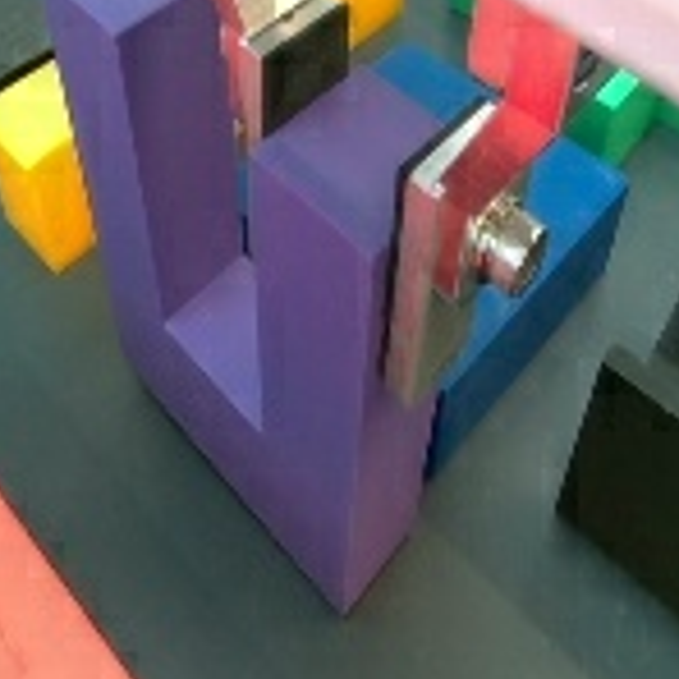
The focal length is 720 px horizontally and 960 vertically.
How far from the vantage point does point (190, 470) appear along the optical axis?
0.221m

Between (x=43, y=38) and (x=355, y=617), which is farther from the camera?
(x=43, y=38)

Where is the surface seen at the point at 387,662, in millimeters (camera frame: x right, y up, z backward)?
(13, -65, -187)

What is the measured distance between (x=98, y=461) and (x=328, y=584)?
0.266 ft

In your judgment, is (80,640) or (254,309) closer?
(80,640)

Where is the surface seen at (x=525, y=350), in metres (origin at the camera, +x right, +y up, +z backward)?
(0.060, -0.003, -0.236)

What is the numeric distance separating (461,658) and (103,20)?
14.9 centimetres

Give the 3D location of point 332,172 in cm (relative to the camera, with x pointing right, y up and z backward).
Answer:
(-0.1, 2.4, -14.3)

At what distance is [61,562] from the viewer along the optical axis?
20.2cm

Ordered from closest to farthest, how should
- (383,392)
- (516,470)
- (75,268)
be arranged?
(383,392) < (516,470) < (75,268)

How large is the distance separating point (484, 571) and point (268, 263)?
0.094m

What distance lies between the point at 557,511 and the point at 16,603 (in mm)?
150

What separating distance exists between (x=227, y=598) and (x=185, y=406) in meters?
0.051

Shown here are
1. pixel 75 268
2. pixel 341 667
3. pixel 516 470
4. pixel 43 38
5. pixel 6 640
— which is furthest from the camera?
pixel 43 38

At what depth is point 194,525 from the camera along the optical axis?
0.687ft

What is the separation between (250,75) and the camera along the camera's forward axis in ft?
0.476

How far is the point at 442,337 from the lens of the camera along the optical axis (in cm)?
14.7

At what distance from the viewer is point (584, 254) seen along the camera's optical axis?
0.796ft

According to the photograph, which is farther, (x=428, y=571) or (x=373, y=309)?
(x=428, y=571)

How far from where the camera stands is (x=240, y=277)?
231mm

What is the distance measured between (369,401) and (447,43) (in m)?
0.232

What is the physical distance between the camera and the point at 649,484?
0.602ft

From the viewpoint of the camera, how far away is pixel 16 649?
0.131 meters
